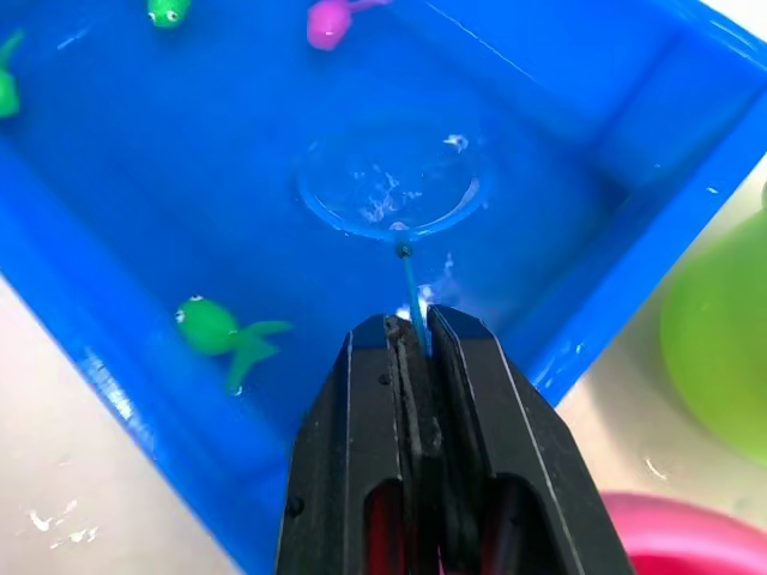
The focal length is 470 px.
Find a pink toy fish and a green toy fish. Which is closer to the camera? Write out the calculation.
Pink toy fish: pixel (328, 23), depth: about 20.2 cm
Green toy fish: pixel (209, 328), depth: about 15.4 cm
Comparison: 15.4 < 20.2
Closer: green toy fish
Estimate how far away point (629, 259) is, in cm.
12.2
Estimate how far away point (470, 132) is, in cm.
19.6
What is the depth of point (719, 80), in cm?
15.7
